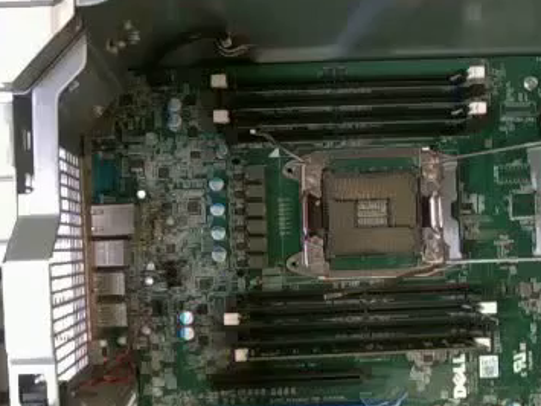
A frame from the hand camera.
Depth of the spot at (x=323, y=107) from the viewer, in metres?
0.363 m
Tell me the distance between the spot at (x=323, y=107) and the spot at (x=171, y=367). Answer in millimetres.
178 mm
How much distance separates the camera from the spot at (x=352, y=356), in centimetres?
35.3 cm
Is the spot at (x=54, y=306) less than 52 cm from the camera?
yes
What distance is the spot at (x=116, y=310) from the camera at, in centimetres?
33.1 cm
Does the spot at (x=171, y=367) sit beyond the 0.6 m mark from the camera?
no
